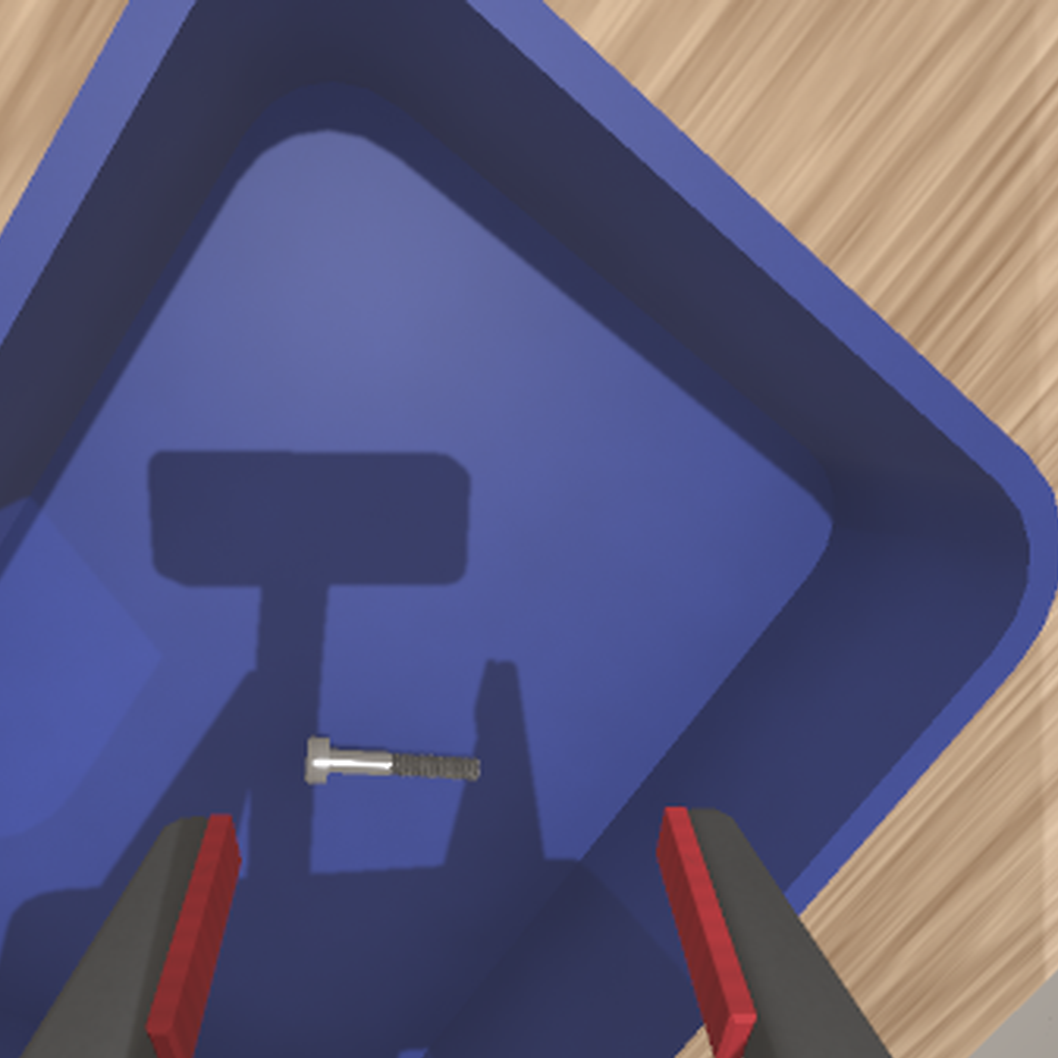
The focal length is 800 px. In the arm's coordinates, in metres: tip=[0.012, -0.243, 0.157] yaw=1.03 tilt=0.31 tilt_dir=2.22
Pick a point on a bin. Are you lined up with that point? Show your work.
Bin: pixel (350, 522)
Spot straight below the gripper: (392, 585)
Error right in the image ≈ -0.010 m
Error up in the image ≈ 0.016 m
Image right, in the arm's axes = (cos(yaw), sin(yaw)) = (cos(1.03), sin(1.03)) = (0.515, 0.857)
Image up, in the arm's axes = (-sin(yaw), cos(yaw)) = (-0.857, 0.515)
Move = error right × image right + error up × image up = -0.010 × (0.515, 0.857) + 0.016 × (-0.857, 0.515) = (-0.019, 0.000) m
New position = tip + move = (0.012, -0.243) + (-0.019, 0.000) = (-0.007, -0.243) m
Distance to move = √((-0.019)² + 0.000²) = 0.019 m
Lined up (within 0.02 m)? 0.019 < 0.02, so yes
